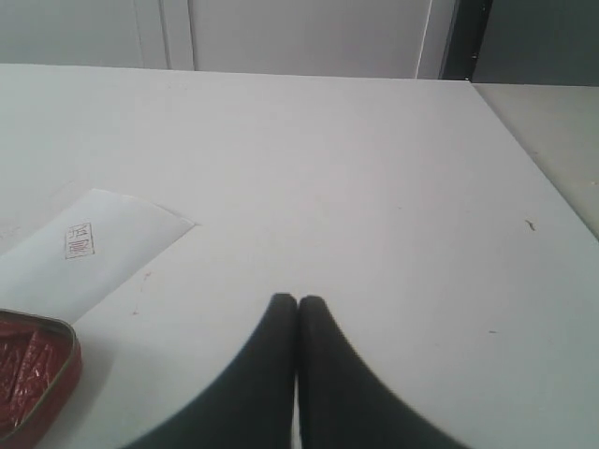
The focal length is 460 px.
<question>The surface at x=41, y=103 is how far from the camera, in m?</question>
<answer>That's 0.570 m.</answer>
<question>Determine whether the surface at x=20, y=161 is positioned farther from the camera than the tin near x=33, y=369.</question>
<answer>Yes</answer>
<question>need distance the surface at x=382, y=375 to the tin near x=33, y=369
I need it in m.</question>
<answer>Somewhere around 0.259 m.</answer>
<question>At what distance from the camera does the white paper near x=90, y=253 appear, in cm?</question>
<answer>About 35.8 cm from the camera.</answer>
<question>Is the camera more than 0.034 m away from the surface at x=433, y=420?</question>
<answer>Yes</answer>
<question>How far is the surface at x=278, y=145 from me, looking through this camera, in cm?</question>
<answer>It's 50.3 cm away.</answer>
